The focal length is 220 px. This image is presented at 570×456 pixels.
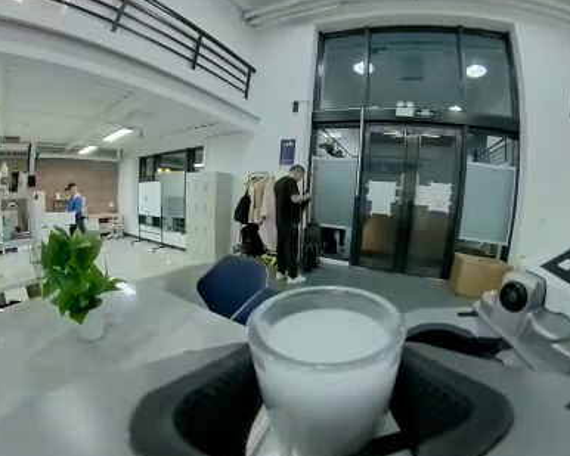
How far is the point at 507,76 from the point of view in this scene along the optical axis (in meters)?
2.146

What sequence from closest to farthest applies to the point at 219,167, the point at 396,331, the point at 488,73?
the point at 396,331
the point at 488,73
the point at 219,167

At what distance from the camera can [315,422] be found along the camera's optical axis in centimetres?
5.8

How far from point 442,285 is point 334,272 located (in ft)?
5.588

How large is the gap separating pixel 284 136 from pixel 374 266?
2.748 meters

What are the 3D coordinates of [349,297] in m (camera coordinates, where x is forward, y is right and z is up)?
(0.086, 0.026, -0.029)

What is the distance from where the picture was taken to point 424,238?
308.5 centimetres

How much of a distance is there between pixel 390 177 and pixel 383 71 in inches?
75.81

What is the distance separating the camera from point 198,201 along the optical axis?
427.3 centimetres

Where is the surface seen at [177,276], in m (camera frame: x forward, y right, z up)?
(3.321, -1.661, -0.732)

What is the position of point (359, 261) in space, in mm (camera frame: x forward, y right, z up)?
(3641, 1269, -586)

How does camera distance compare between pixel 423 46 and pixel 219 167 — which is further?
pixel 219 167

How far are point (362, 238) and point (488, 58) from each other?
3920 mm

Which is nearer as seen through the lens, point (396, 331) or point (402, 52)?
point (396, 331)

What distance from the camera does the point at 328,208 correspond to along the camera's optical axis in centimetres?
379.1

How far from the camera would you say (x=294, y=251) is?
2.856 metres

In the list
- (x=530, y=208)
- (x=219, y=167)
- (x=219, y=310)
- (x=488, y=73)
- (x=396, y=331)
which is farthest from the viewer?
(x=219, y=167)

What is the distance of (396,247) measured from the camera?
10.886ft

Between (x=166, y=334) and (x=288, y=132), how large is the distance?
374.5 cm

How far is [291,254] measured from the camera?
2845 mm

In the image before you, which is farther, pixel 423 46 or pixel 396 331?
pixel 423 46

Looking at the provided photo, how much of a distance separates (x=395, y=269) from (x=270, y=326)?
3.805 meters

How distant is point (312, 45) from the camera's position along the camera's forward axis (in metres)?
3.403
